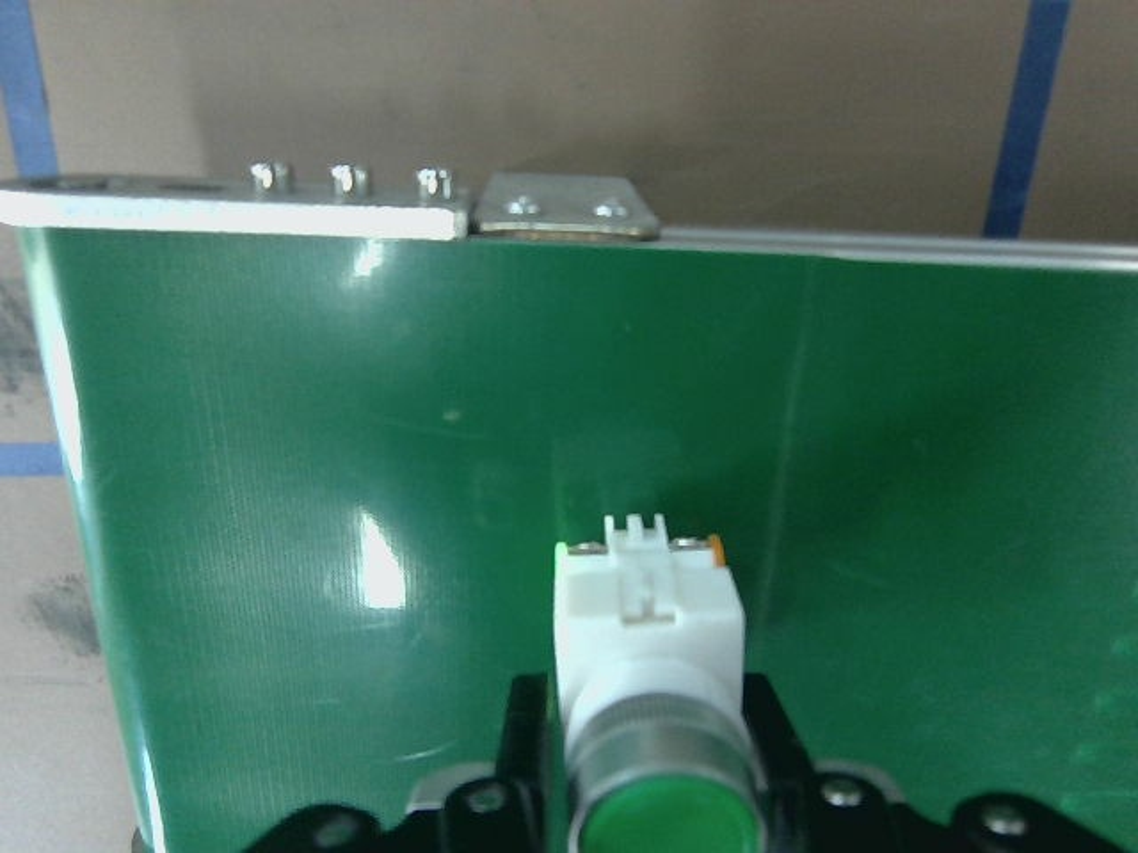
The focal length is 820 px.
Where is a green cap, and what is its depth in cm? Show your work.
Position in the image: (662, 813)
Endpoints: (589, 813), (754, 813)
Size in the image = 754 - 589 = 165 px
Physical size ≈ 2.4 cm
Depth = focal length * physical size / size in the image = 820 * 2.4 / 165 = 11.9 cm
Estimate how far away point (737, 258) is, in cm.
14.5
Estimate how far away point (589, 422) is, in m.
0.156
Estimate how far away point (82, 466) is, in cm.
15.6
